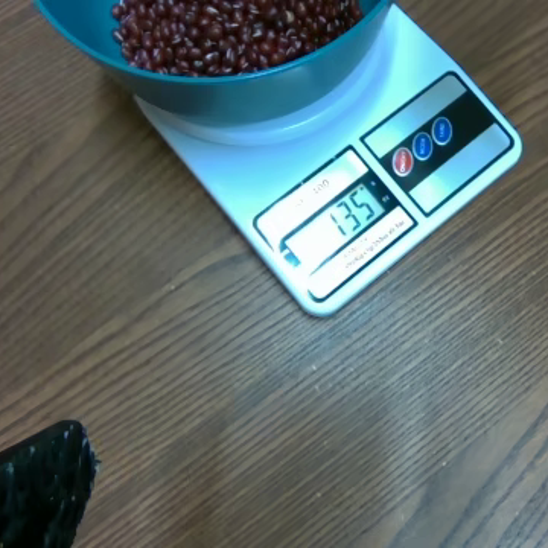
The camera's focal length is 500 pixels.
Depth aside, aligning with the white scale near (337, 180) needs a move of 0.2 centimeters right and 0.3 centimeters up.
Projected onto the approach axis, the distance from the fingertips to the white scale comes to 18.5 centimeters.
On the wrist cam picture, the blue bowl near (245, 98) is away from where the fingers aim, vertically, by 4.9 centimeters up.
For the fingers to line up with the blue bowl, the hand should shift 3.5 centimeters left.
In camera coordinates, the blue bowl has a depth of 19.8 centimeters.
